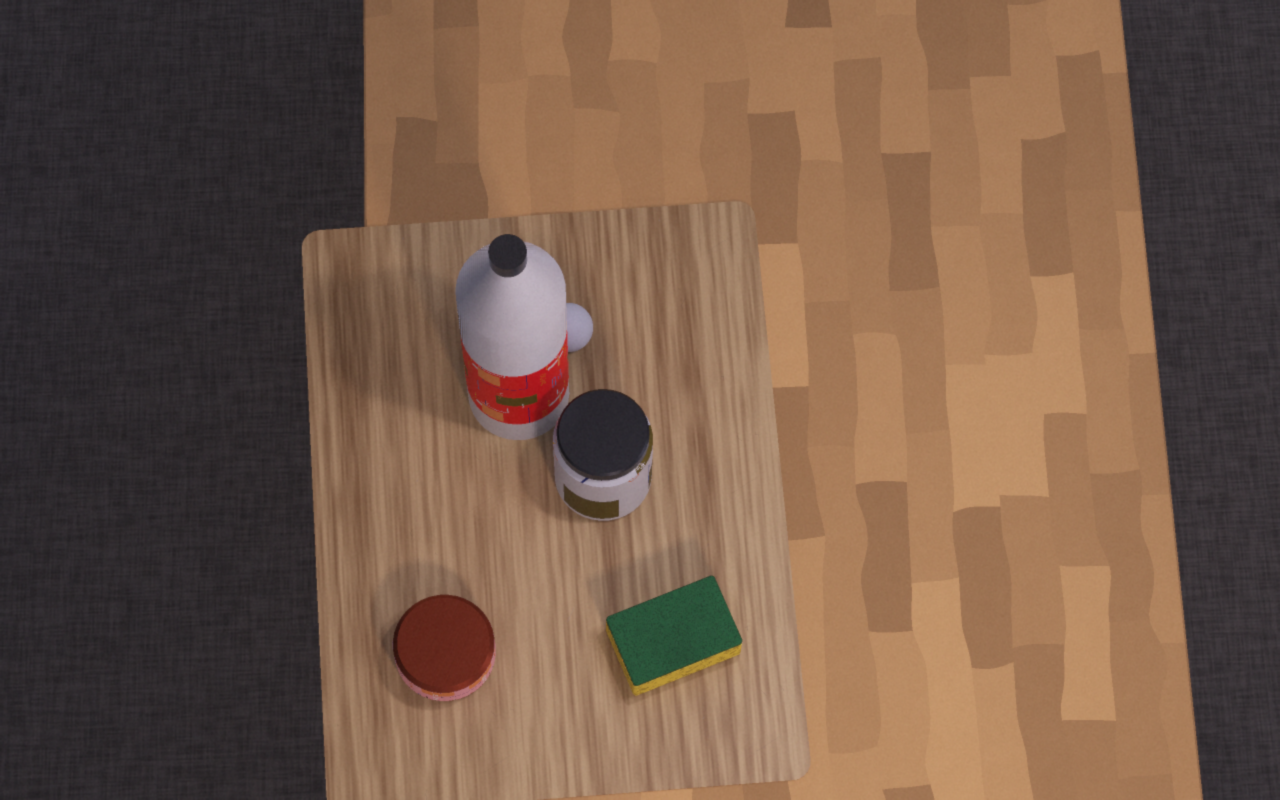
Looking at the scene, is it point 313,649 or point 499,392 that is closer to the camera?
point 499,392

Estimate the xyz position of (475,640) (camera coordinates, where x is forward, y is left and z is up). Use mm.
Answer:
(2502, 137, -200)

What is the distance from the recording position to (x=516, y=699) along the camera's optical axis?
8.271 ft

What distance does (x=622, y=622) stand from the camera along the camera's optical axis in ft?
8.223

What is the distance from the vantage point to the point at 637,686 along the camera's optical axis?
2.495 m

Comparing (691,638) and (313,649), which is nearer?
(691,638)

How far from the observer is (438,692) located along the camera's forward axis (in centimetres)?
249.0

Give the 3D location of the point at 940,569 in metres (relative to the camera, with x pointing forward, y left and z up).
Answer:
(2.566, -0.256, -0.145)

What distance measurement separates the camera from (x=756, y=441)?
2603mm

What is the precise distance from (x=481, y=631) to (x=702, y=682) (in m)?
0.191

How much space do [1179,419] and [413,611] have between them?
1341mm

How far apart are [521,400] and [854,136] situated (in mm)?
425

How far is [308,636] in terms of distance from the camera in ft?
11.324

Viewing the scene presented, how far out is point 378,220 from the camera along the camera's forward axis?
2.674m

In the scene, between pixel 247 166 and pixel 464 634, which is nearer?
pixel 464 634

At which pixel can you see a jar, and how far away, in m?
(603, 454), 2.476 m

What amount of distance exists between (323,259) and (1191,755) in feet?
2.836

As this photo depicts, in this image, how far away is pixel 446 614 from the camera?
2510 millimetres

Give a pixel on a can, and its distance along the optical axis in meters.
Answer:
[444,647], 2.500 meters
